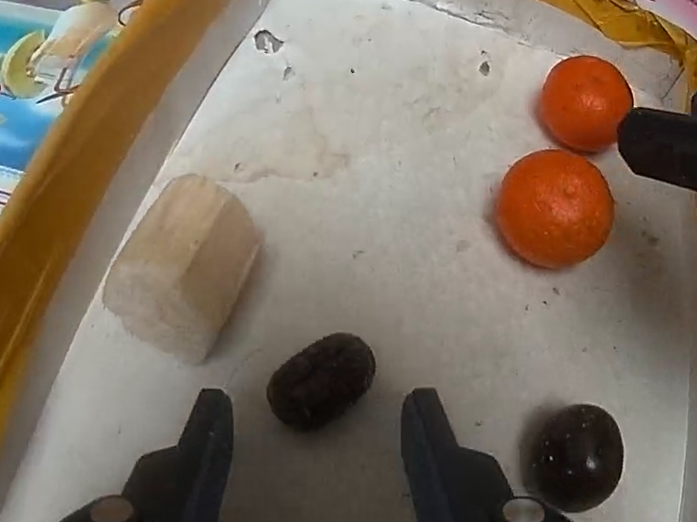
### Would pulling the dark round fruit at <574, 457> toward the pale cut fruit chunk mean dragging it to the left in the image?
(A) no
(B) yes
(B) yes

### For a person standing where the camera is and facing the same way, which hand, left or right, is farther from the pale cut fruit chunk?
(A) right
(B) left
(A) right

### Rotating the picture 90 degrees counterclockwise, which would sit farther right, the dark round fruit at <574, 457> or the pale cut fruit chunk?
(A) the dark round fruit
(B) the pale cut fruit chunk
(A) the dark round fruit

